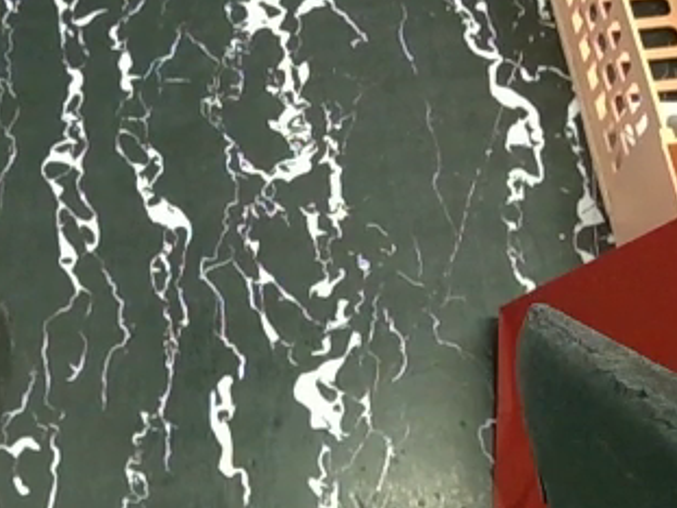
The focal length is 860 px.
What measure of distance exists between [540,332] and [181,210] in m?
0.384

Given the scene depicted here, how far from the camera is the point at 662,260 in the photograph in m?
0.279

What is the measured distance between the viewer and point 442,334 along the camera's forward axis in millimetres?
475

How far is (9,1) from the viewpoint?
559 mm

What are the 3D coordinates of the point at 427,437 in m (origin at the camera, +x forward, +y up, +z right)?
(0.455, -0.095, 0.046)

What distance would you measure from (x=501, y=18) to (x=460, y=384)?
0.242 meters

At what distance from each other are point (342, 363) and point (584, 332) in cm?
34.5

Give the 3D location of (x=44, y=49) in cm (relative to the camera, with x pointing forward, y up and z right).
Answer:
(54.4, 13.5, -19.4)

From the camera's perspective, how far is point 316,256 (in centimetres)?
49.2

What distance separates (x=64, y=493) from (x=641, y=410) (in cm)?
39.6

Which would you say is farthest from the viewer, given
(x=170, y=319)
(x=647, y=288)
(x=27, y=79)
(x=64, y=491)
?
(x=27, y=79)

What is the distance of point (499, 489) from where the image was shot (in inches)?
17.23

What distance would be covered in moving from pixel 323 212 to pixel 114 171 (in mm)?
130

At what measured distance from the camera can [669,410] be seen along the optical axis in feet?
0.322

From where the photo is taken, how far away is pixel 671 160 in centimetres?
43.6

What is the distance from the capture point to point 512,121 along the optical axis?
0.526m

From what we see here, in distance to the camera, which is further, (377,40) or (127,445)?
(377,40)

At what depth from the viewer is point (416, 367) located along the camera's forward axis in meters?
0.468

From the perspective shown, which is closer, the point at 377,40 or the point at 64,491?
the point at 64,491

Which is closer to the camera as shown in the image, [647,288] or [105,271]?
[647,288]

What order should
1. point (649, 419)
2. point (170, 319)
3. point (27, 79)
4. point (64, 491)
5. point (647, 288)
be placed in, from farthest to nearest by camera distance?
1. point (27, 79)
2. point (170, 319)
3. point (64, 491)
4. point (647, 288)
5. point (649, 419)

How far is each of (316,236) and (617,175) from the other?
0.171 meters

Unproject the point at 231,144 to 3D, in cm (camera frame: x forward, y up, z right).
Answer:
(51.9, 6.7, -6.6)
